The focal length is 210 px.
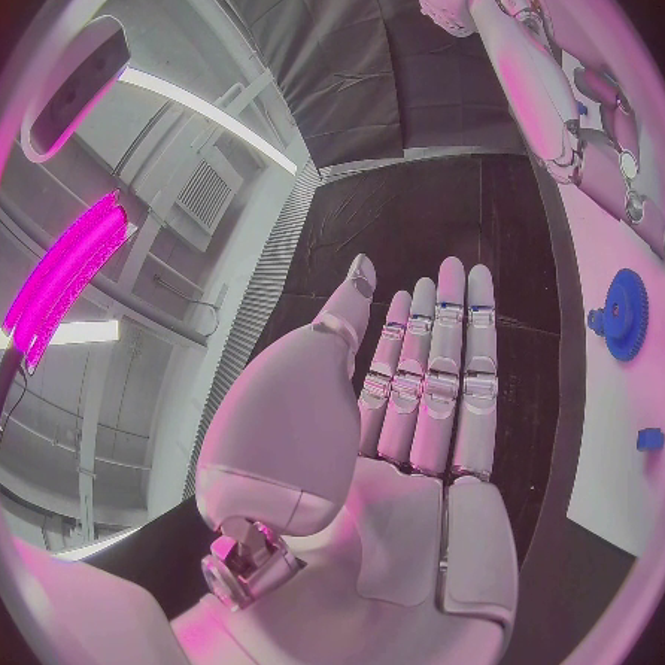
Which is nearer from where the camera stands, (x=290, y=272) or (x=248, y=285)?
(x=290, y=272)

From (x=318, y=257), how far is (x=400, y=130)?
2.614ft

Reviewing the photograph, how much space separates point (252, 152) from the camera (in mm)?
2087

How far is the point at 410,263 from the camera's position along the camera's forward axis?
813 mm

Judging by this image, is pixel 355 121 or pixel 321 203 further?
pixel 321 203

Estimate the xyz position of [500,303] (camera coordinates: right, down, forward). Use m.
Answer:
(0.578, -0.084, 0.558)

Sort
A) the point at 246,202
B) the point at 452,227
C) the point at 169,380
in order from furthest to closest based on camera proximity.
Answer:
the point at 246,202
the point at 169,380
the point at 452,227

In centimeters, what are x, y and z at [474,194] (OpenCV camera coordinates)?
(65.3, -51.5, 72.3)

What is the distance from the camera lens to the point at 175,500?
1226mm

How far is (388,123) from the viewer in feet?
3.052

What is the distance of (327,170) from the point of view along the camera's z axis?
1.433m

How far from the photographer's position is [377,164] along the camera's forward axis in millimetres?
1158

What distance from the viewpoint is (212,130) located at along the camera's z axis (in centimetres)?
148.0

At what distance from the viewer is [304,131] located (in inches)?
44.77

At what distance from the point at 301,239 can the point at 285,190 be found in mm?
902

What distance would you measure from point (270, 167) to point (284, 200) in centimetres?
85.4

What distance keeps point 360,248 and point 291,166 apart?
1.261 meters

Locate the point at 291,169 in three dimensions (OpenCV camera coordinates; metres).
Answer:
(-0.393, -1.246, 1.690)

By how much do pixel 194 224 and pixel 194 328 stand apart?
90.8cm

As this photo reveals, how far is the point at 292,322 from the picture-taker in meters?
1.076

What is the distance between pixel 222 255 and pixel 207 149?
3.079 ft

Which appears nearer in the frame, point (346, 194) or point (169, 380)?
point (346, 194)

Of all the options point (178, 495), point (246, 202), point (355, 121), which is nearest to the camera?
point (355, 121)
